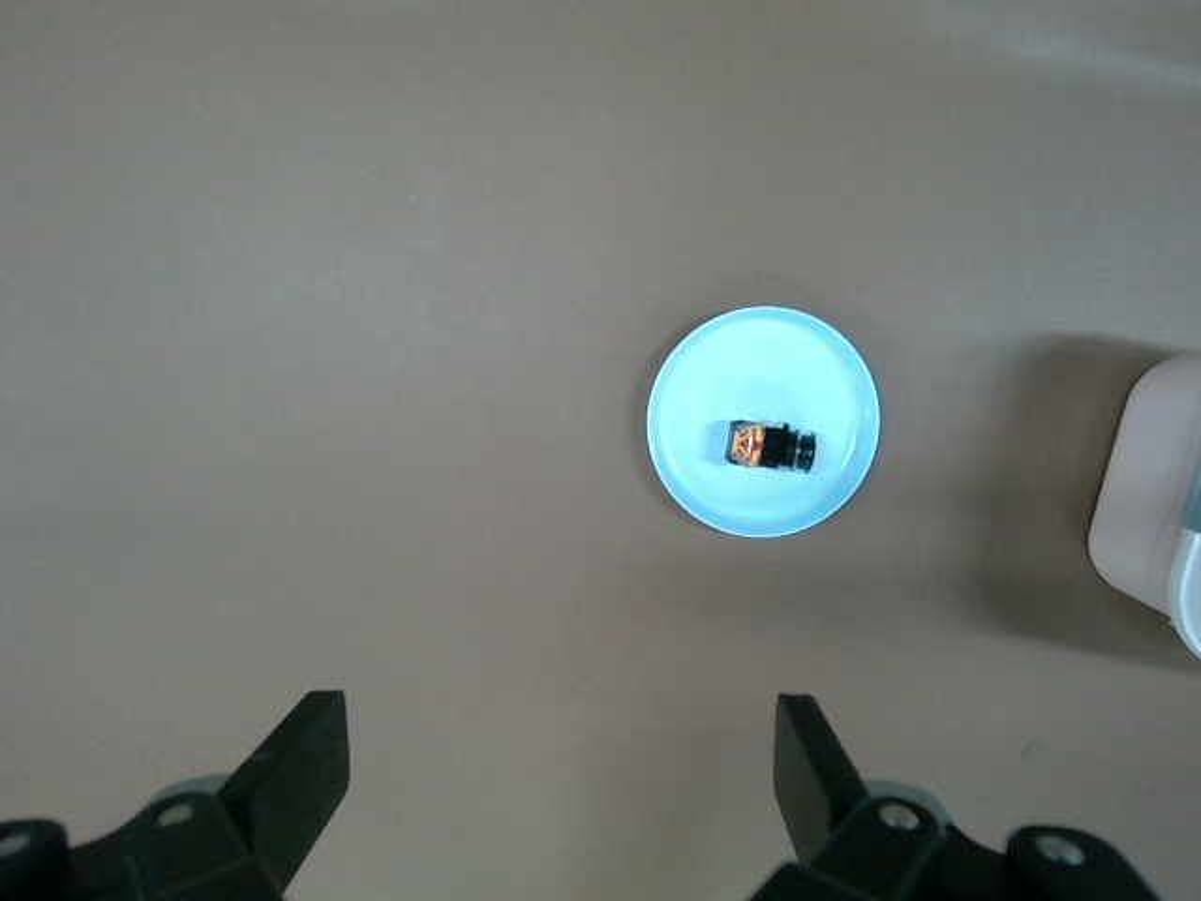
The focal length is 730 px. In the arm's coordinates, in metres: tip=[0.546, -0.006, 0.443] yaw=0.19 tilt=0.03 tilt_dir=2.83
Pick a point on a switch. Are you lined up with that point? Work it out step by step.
Switch: pixel (766, 443)
Where the gripper would land: (609, 493)
Error right in the picture ≈ 0.124 m
Error up in the picture ≈ 0.041 m
Picture right, in the arm's axes = (cos(yaw), sin(yaw)) = (cos(0.19), sin(0.19)) = (0.982, 0.189)
Picture up, in the arm's axes = (-sin(yaw), cos(yaw)) = (-0.189, 0.982)
Move = error right × picture right + error up × picture up = 0.124 × (0.982, 0.189) + 0.041 × (-0.189, 0.982) = (0.114, 0.064) m
Goal = tip + move = (0.546, -0.006) + (0.114, 0.064) = (0.660, 0.058) m
Length of the move = √(0.114² + 0.064²) = 0.131 m
Lined up (within 0.02 m)? 0.131 ≥ 0.02, so no
